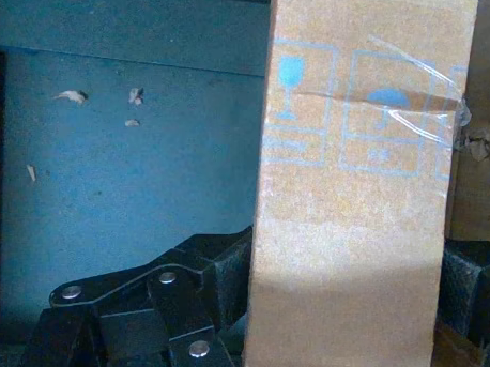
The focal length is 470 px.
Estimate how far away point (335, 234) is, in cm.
12.1
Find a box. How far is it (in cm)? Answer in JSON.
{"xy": [374, 13], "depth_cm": 11.8}
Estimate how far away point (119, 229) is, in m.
0.28
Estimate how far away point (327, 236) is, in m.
0.12
